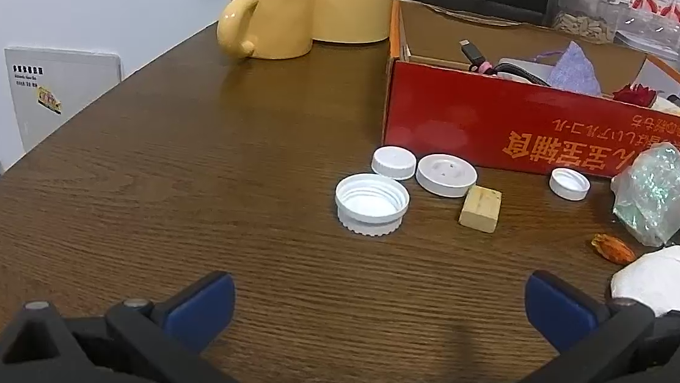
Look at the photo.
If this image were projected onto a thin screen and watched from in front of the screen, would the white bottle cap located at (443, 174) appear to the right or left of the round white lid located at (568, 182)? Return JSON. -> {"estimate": "left"}
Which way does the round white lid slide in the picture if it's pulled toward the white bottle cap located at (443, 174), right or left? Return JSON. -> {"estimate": "left"}
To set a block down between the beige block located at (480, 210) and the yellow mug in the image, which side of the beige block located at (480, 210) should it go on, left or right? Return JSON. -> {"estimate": "left"}
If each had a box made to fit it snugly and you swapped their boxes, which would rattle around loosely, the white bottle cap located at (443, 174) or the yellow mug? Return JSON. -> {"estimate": "the white bottle cap"}
